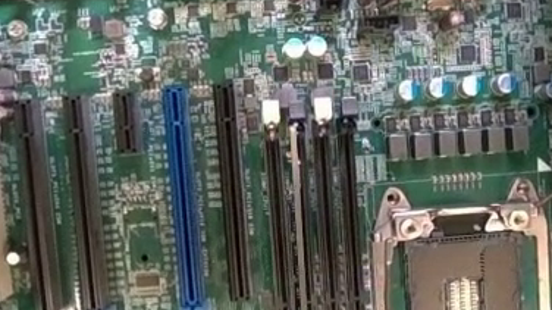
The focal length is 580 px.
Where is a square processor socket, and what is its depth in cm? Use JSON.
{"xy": [464, 293], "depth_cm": 24.8}
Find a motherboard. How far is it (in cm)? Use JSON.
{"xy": [165, 177], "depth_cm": 24.5}
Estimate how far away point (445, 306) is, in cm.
24.9
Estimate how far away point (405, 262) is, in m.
0.247
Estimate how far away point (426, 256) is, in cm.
24.7
